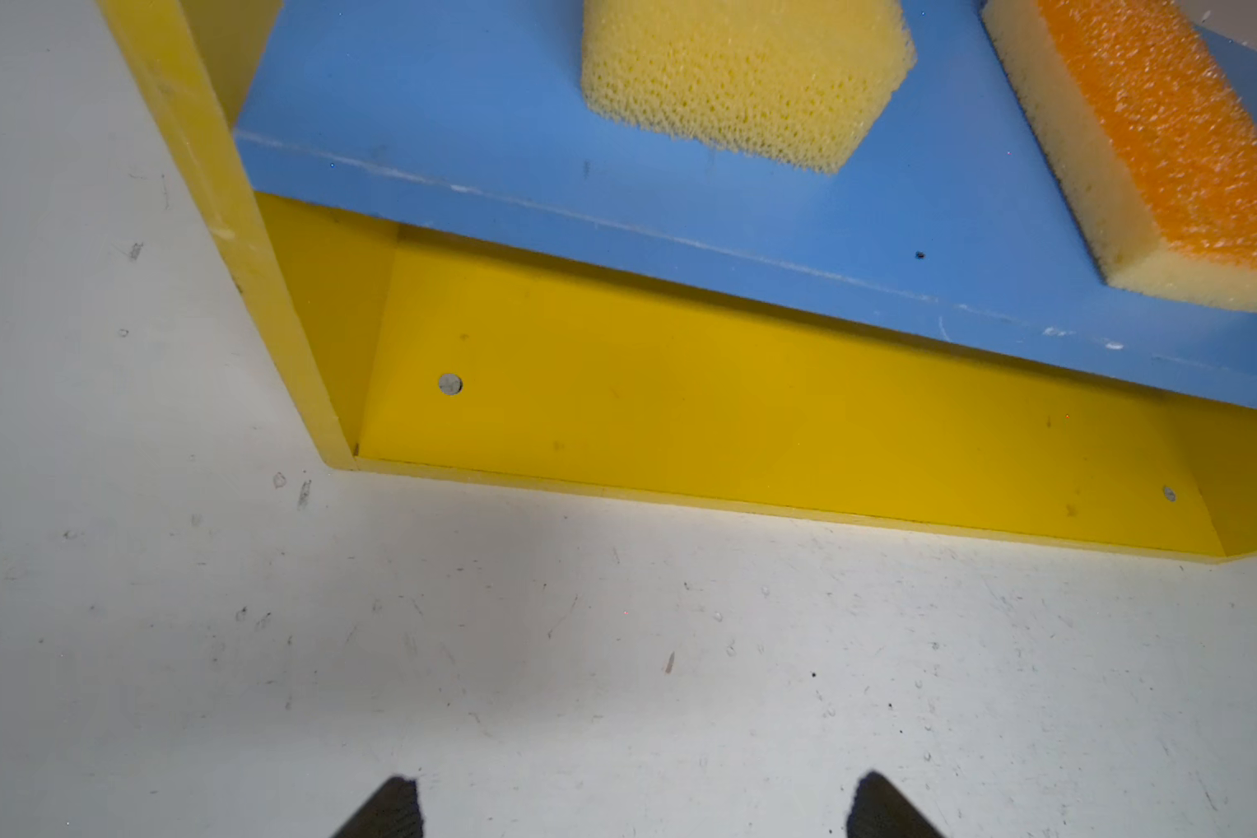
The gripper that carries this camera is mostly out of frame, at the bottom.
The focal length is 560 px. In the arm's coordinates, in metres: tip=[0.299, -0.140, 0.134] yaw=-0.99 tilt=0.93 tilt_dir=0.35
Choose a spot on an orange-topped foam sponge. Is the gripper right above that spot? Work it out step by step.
Orange-topped foam sponge: pixel (1197, 217)
Going straight down, the gripper lands at: (532, 772)
Error right in the image: about 0.143 m
Error up in the image: about 0.126 m
Image right, in the arm's axes = (cos(yaw), sin(yaw)) = (cos(-0.99), sin(-0.99)) = (0.549, -0.836)
Image up, in the arm's axes = (-sin(yaw), cos(yaw)) = (0.836, 0.549)
Move = error right * image right + error up * image up = 0.143 * (0.549, -0.836) + 0.126 * (0.836, 0.549) = (0.184, -0.050) m
Target = tip + move = (0.299, -0.140) + (0.184, -0.050) = (0.483, -0.190) m
Length of the move = sqrt(0.184^2 + (-0.050)^2) = 0.191 m
Lined up (within 0.02 m)? 0.191 >= 0.02, so no
